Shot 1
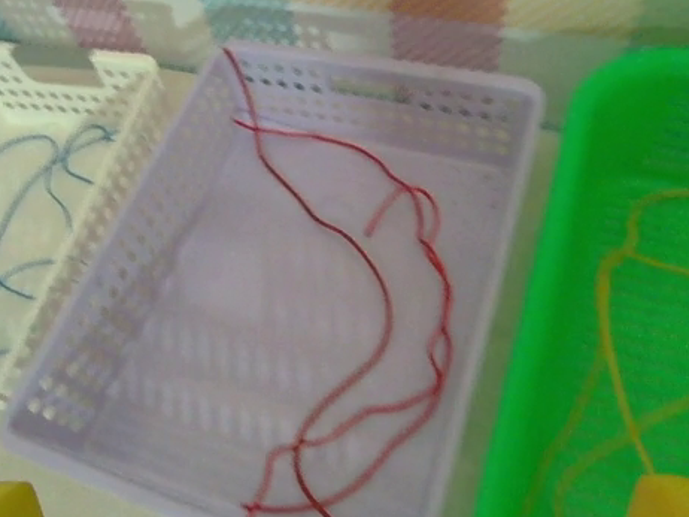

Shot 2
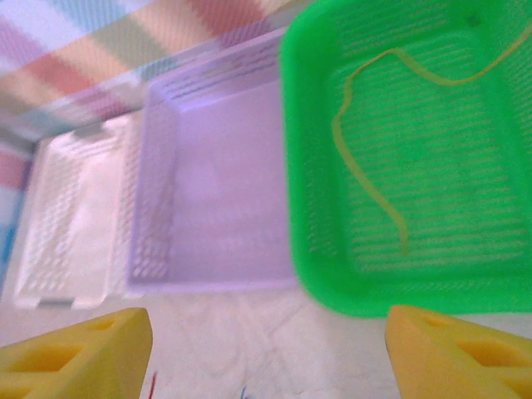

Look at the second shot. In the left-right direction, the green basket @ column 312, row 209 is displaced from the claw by five centimetres right.
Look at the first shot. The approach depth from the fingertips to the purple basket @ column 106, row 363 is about twenty-eight centimetres.
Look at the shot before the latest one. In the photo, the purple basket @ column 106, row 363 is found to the left of the gripper.
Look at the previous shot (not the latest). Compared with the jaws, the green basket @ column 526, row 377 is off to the right.
